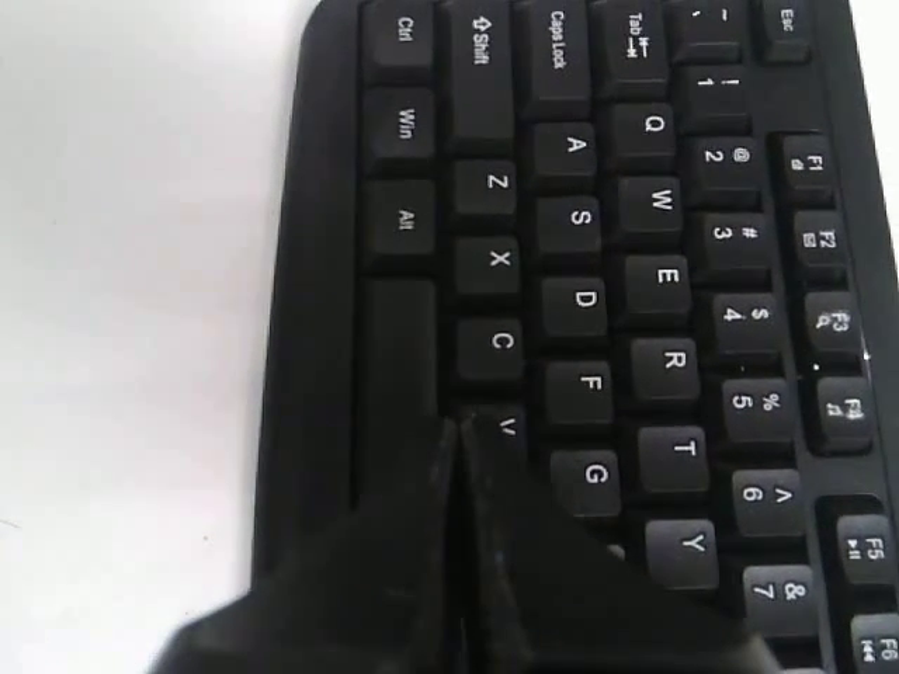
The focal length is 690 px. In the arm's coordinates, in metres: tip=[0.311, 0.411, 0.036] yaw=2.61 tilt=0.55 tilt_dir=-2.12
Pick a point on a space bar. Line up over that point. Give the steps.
Space bar: pixel (401, 379)
Spot straight below the gripper: (451, 494)
Error right in the image: about -0.011 m
Error up in the image: about 0.024 m
Image right, in the arm's axes = (cos(yaw), sin(yaw)) = (cos(2.61), sin(2.61)) = (-0.862, 0.507)
Image up, in the arm's axes = (-sin(yaw), cos(yaw)) = (-0.507, -0.862)
Move = error right * image right + error up * image up = -0.011 * (-0.862, 0.507) + 0.024 * (-0.507, -0.862) = (-0.003, -0.026) m
New position = tip + move = (0.311, 0.411) + (-0.003, -0.026) = (0.308, 0.385) m
Distance to move = sqrt((-0.003)^2 + (-0.026)^2) = 0.026 m
Already lined up (within 0.02 m)? 0.026 >= 0.02, so no
